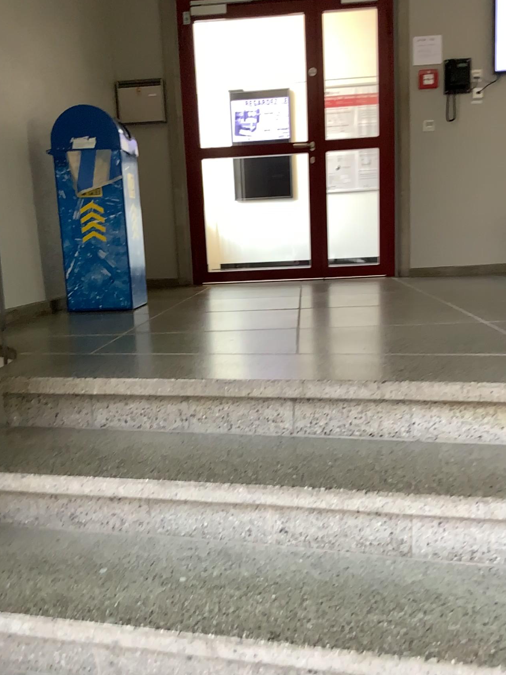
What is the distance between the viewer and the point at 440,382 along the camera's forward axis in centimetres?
162

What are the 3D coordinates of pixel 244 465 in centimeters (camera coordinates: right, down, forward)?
(-2, 31, 154)

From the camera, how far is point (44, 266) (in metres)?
3.52

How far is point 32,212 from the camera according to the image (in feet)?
11.3

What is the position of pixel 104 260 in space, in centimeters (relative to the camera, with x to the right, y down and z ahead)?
(-82, -42, 348)

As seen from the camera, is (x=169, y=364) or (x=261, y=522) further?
(x=169, y=364)

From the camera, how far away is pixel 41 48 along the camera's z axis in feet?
11.8

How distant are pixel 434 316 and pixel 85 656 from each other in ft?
6.28

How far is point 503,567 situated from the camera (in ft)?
4.28

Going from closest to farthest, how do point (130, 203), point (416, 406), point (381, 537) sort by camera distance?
point (381, 537) → point (416, 406) → point (130, 203)

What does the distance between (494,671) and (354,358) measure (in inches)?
39.6

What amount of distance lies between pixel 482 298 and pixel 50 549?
8.11 ft

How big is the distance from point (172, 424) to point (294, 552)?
0.55 meters

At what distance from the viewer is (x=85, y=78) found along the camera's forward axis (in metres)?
4.40

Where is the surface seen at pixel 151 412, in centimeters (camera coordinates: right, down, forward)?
(-29, 21, 181)

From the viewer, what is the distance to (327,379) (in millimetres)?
1703

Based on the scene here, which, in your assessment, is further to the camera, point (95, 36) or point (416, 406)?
point (95, 36)

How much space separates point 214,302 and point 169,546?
2263mm

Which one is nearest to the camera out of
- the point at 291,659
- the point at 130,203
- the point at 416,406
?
the point at 291,659

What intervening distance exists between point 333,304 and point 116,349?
1.30 m

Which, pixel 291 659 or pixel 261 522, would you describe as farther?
pixel 261 522

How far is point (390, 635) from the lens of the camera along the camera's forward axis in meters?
1.12

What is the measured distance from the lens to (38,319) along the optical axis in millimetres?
3232
